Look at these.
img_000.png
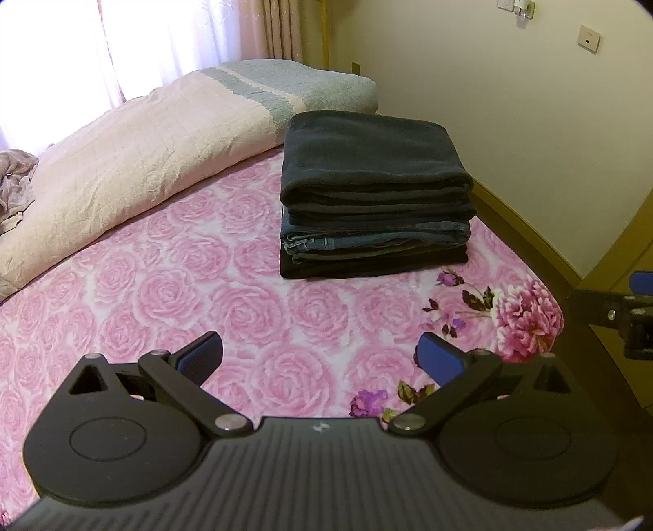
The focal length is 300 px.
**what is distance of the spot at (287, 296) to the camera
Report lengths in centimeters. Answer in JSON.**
{"value_cm": 44.4}

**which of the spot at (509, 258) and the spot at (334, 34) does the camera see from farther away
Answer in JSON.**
{"value": "spot at (334, 34)"}

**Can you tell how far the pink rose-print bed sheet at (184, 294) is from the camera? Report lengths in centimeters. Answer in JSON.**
{"value_cm": 44.4}

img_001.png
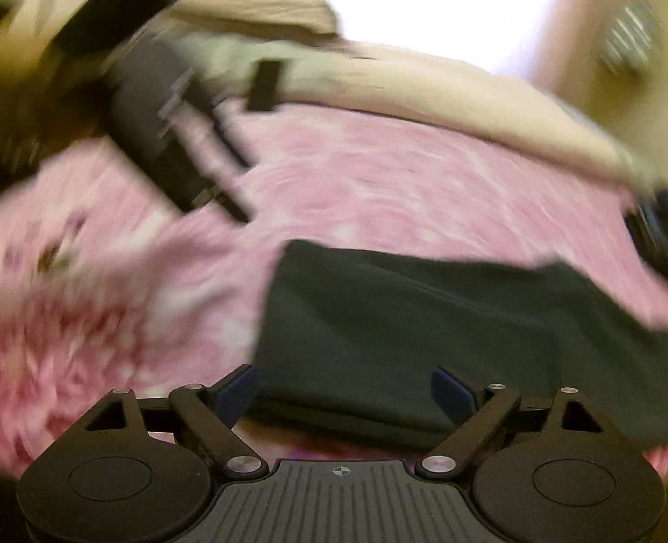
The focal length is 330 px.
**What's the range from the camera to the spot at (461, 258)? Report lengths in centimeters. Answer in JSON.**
{"value_cm": 35.3}

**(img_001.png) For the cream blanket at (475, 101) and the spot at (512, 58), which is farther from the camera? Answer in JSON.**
{"value": "spot at (512, 58)"}

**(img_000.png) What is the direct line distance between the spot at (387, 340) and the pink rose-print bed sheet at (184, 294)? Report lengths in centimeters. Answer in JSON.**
{"value_cm": 31.6}

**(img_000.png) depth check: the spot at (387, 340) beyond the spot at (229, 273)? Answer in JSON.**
{"value": false}

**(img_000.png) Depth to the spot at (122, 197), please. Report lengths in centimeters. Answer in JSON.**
{"value_cm": 51.1}

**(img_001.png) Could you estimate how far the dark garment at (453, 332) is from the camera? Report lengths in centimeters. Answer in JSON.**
{"value_cm": 25.9}

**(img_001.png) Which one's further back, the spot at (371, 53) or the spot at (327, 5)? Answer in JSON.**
{"value": "spot at (371, 53)"}

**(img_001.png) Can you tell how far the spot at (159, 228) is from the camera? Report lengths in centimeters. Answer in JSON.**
{"value_cm": 31.3}

